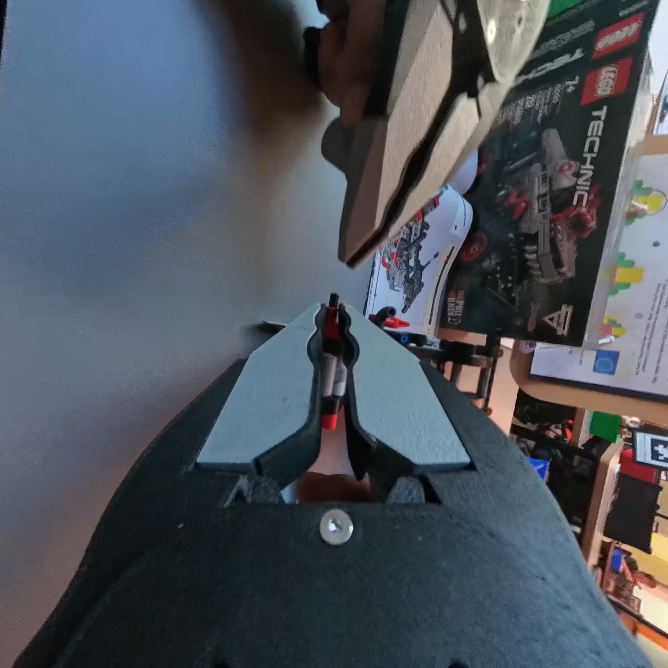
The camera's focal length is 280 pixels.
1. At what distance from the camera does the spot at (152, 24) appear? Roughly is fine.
I'd estimate 14 centimetres.
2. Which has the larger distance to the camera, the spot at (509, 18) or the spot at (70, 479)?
The more distant is the spot at (70, 479).
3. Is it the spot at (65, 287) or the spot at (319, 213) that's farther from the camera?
The spot at (319, 213), I'd say.
